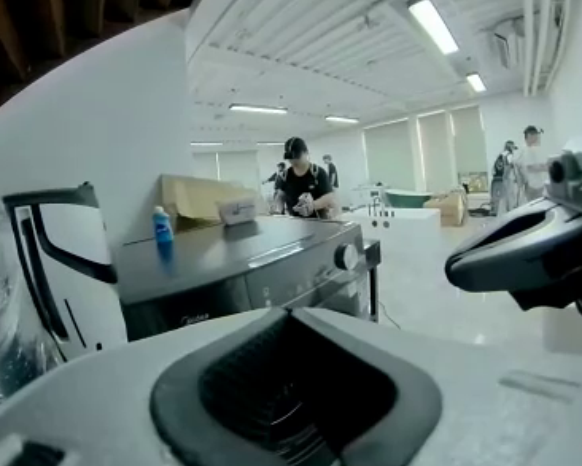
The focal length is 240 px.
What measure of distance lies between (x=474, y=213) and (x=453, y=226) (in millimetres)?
806

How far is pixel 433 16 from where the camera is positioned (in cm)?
133.2

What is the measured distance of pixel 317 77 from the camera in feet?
10.939

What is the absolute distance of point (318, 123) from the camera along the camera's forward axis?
16.084 feet

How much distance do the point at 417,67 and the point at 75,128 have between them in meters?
4.431

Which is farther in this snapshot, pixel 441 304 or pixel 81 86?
pixel 441 304

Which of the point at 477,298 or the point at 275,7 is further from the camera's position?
the point at 477,298

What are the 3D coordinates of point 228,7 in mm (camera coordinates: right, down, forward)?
(-494, -1729, 1324)

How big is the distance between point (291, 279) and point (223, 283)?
149 millimetres

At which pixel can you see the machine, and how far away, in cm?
(240, 263), 47.3 cm

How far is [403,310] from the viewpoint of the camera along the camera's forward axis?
6.793 ft

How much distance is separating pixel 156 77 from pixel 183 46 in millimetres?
397

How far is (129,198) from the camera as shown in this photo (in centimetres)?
143.1

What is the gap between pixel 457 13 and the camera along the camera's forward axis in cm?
154.1

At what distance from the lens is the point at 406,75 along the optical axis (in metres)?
3.352

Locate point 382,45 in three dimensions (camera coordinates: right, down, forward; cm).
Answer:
(123.3, -241.7, 244.0)

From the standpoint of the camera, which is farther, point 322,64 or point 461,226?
point 461,226

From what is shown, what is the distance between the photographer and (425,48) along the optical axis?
2139mm
